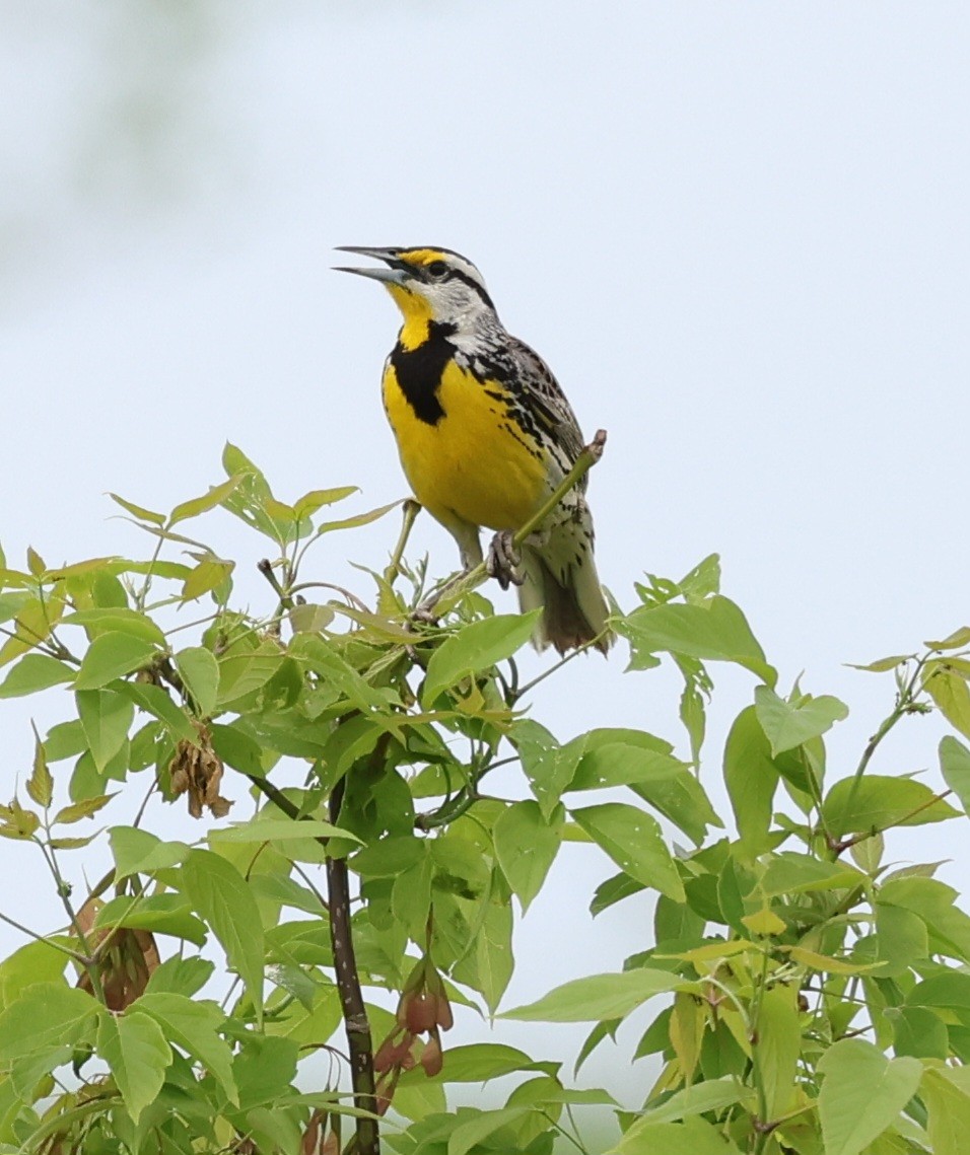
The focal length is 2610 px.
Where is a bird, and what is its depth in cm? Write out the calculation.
Position in the image: (487, 439)
Edges: (400, 248), (602, 650)
Apparent span = sqrt((602 - 400)^2 + (650 - 248)^2) = 450 px
Physical span ≈ 20.0 cm
Depth = focal length * physical span / apparent span = 2610 * 20.0 / 450 = 116.0 cm
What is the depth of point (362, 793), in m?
0.68
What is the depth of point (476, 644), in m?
0.66
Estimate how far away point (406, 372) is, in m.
1.15
